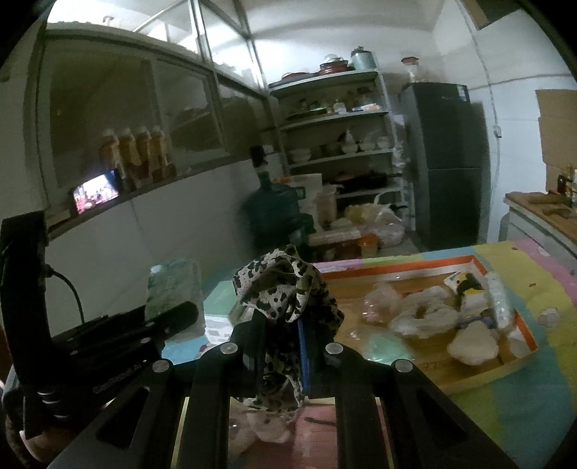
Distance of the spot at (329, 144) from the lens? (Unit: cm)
189.6 cm

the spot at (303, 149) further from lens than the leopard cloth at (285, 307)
yes

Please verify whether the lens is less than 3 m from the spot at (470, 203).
yes

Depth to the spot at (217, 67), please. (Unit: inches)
49.0 in

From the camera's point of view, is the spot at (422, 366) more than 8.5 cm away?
yes

